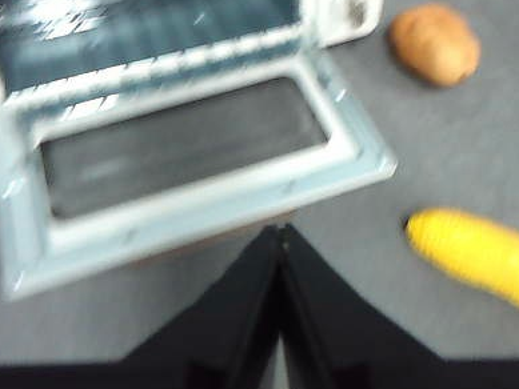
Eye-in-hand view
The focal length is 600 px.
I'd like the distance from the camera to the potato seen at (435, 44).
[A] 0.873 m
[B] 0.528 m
B
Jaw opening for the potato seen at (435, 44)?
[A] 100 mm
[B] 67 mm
B
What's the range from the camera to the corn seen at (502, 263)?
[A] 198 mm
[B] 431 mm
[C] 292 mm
B
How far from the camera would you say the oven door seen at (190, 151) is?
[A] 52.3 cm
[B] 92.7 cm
A
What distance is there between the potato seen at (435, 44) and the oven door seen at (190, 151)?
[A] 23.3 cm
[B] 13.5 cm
A
